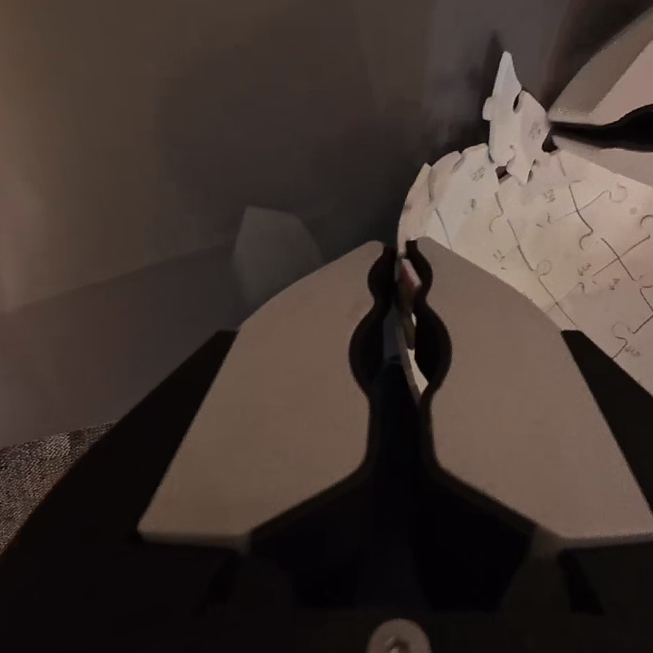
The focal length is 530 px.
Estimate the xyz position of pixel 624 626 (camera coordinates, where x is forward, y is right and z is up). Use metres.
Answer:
(0.050, 0.029, -0.029)

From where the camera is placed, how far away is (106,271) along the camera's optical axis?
13.0cm

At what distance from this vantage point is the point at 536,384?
0.265 ft

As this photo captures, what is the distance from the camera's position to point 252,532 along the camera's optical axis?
67mm

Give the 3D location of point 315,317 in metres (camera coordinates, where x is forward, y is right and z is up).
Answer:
(0.100, -0.001, 0.002)

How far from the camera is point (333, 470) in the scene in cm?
7.3

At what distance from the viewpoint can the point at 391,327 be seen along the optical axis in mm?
179

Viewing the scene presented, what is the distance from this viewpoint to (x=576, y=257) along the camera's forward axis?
7.16 inches

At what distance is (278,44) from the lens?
109 mm

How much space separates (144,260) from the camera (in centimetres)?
13.2

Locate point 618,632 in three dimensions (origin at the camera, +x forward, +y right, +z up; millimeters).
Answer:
(49, 28, -29)

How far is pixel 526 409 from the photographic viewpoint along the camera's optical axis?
0.253 feet
